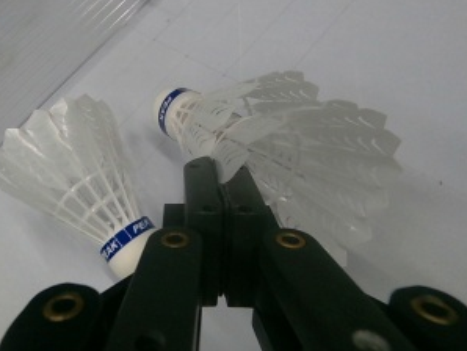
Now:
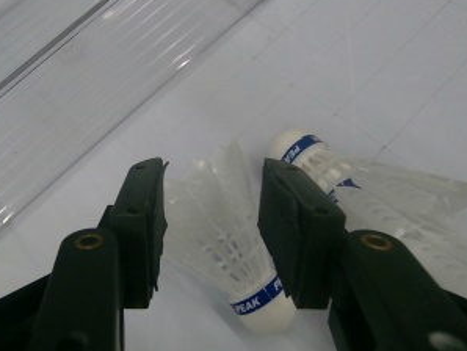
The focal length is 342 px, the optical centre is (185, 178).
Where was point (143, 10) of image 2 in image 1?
[62, 15]
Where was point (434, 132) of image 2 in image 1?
[314, 77]
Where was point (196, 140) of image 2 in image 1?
hidden
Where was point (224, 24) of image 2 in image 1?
[130, 14]
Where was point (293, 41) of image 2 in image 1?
[189, 19]
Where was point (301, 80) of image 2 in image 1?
[194, 51]
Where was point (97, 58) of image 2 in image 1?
[21, 61]
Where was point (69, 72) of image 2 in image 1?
out of view
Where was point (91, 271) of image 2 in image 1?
on the gripper
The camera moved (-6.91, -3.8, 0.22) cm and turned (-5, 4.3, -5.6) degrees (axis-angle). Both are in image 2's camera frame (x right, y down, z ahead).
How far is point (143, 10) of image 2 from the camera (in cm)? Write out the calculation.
Match in image 1: (62, 15)
Lens distortion: small
Corrected for the turn = (62, 15) rotated by (5, -4.3, 5.6) degrees = (45, -43)
Disparity in x = 45 - 143 = -98 px
Pixels from centre = 45 - 185 = -140 px
Depth = (focal length × move right - pixels from centre × move ahead) / disparity = (342 × (-6.91) - (-140) × 0.22) / (-98) = (-2363.22 - (-30.8)) / (-98) = -2332.42 / (-98) = 23.8 cm
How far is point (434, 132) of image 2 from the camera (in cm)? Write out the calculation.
Match in image 1: (314, 77)
Lens distortion: small
Corrected for the turn = (314, 77) rotated by (5, -4.3, 5.6) degrees = (299, 59)
Disparity in x = 299 - 434 = -135 px
Pixels from centre = 299 - 185 = 114 px
Depth = (focal length × move right - pixels from centre × move ahead) / disparity = (342 × (-6.91) - 114 × 0.22) / (-135) = (-2363.22 - 25.08) / (-135) = -2388.3 / (-135) = 17.7 cm
